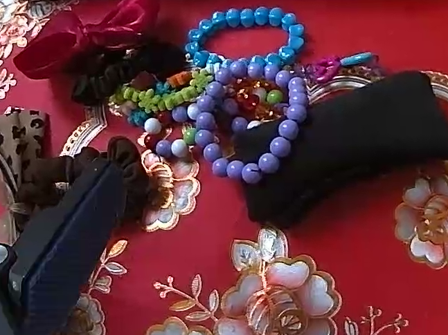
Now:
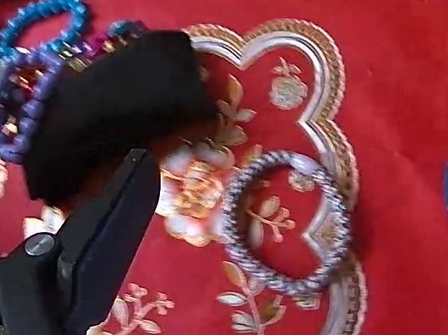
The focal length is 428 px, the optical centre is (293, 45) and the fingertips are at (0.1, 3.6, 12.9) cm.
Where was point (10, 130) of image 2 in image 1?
[218, 143]
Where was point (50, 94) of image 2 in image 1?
[304, 118]
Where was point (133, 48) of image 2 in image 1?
[394, 85]
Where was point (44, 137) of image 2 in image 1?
[295, 160]
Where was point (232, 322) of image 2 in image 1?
out of view
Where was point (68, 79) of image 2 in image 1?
[317, 104]
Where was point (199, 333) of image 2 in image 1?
out of view
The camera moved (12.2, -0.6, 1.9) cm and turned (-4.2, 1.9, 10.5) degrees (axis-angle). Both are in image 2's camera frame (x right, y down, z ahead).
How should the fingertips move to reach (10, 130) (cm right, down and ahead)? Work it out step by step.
Match in image 1: (218, 143)
Lens distortion: too large to triangulate
Depth ≈ 20.2 cm
Right of the camera ≈ -16.2 cm
Down from the camera ≈ 4.9 cm
From the fingertips = (right, down, depth) - fingertips = (-16.2, 4.9, 20.2) - (0.1, 3.6, 12.9) = (-16.3, 1.3, 7.3) cm
Between the fingers? no
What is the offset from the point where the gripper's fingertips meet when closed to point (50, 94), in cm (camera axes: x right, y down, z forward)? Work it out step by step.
Match in image 1: (304, 118)
Lens distortion: too large to triangulate
Depth ≈ 18.2 cm
Right of the camera ≈ -11.8 cm
Down from the camera ≈ 2.4 cm
From the fingertips = (right, down, depth) - fingertips = (-11.8, 2.4, 18.2) - (0.1, 3.6, 12.9) = (-11.9, -1.2, 5.3) cm
Between the fingers? no
